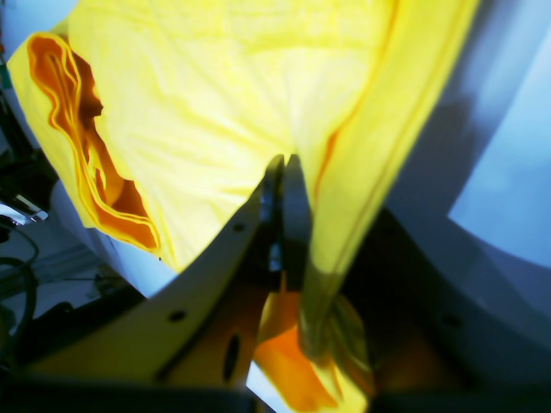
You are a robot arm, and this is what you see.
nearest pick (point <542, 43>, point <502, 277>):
Point <542, 43>
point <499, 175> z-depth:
76 millimeters
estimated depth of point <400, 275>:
67 millimeters
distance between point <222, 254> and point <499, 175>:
73 millimeters
